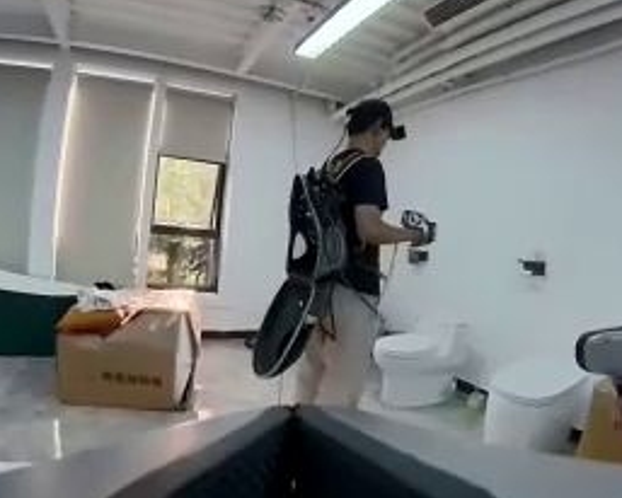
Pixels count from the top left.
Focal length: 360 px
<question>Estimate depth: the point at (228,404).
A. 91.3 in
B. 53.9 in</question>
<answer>A</answer>
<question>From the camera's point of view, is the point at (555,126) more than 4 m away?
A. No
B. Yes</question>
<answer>A</answer>
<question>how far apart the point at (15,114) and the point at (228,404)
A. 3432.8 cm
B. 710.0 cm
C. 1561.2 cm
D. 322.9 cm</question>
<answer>D</answer>
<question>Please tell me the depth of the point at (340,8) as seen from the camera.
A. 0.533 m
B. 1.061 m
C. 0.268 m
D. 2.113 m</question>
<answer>D</answer>
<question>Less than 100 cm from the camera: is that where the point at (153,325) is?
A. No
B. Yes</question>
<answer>A</answer>
